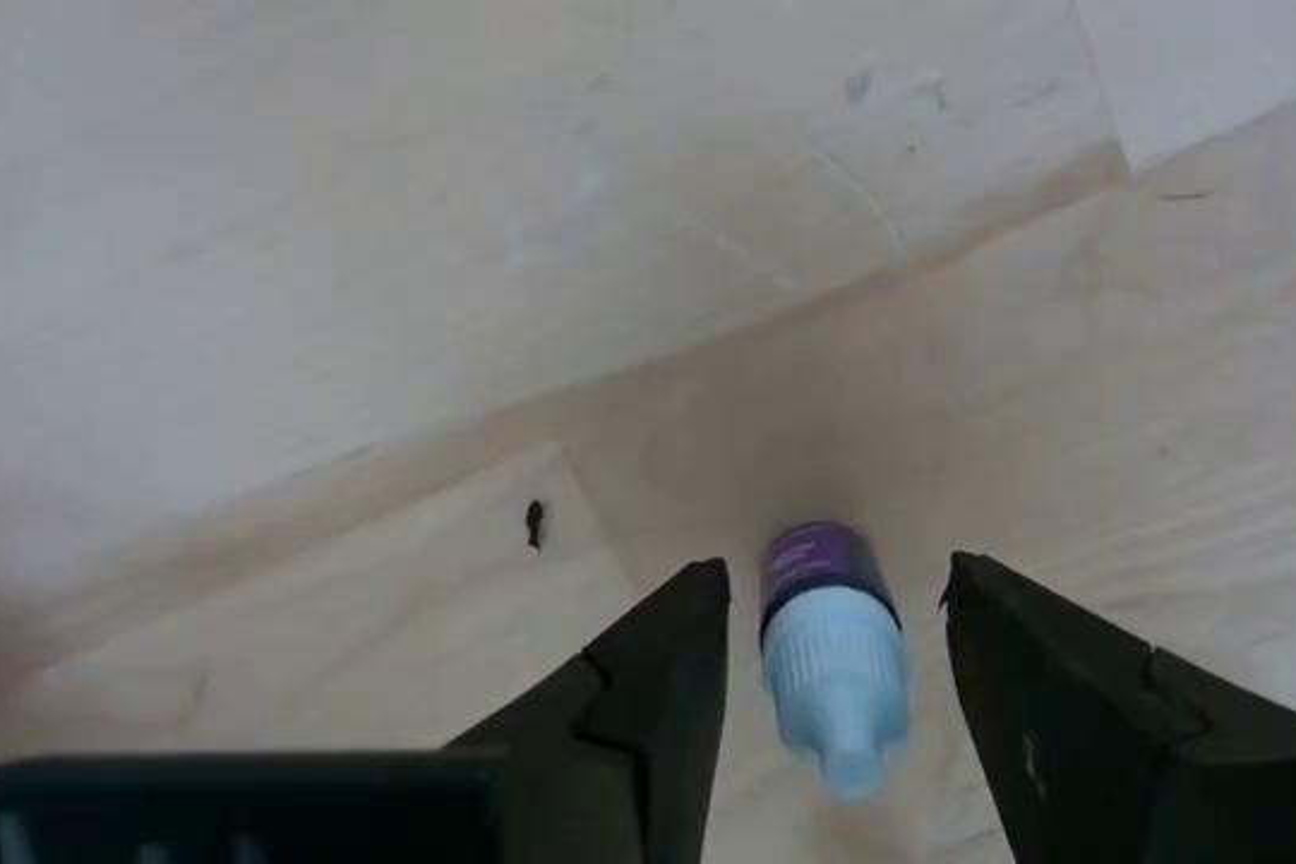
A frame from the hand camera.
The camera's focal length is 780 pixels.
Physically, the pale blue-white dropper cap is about 2cm in length.
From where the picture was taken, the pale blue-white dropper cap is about 8cm away.
